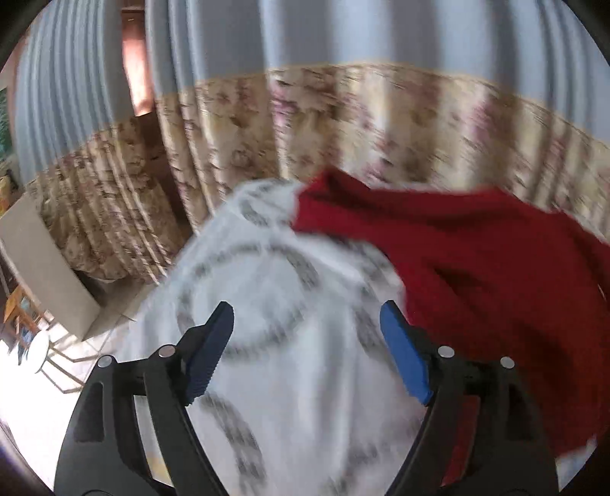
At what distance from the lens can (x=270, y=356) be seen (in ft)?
0.62

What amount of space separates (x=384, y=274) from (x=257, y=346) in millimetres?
155

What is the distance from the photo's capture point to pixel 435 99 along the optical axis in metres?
0.44

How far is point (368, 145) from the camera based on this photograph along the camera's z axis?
0.52 meters

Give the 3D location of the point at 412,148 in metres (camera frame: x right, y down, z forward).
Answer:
(0.271, -0.242, 0.518)

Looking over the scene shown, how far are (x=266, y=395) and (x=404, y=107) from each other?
569mm

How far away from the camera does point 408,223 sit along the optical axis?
0.876 ft

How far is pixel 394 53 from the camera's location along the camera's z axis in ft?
1.13

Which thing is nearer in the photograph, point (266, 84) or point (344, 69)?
point (344, 69)

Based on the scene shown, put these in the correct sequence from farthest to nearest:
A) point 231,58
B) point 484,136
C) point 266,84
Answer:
point 266,84 > point 231,58 > point 484,136

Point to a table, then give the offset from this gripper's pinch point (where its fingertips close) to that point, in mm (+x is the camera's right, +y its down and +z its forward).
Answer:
(297, 401), offset (-6, 89, 26)

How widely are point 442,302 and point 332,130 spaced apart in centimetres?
53.8

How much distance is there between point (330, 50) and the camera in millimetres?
426

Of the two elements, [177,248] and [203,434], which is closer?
[203,434]

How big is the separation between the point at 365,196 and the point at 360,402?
229 millimetres

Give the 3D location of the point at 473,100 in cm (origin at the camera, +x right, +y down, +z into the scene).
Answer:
(37.9, -32.3, 35.4)

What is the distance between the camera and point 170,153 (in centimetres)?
58.8

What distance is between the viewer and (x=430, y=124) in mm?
488
